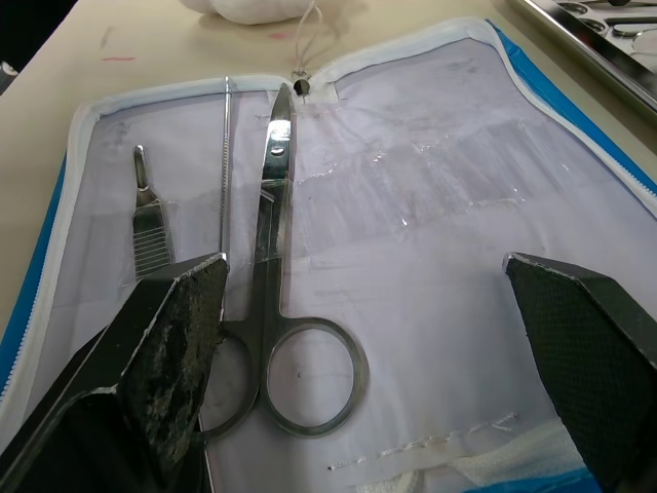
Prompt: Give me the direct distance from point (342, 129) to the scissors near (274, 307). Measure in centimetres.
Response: 6.9 centimetres

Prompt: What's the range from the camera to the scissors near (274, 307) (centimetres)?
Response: It's roughly 10.1 centimetres from the lens.

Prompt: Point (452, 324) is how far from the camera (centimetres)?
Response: 9.5 centimetres or so.

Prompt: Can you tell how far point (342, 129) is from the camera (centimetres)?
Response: The camera is 13.9 centimetres from point (342, 129).

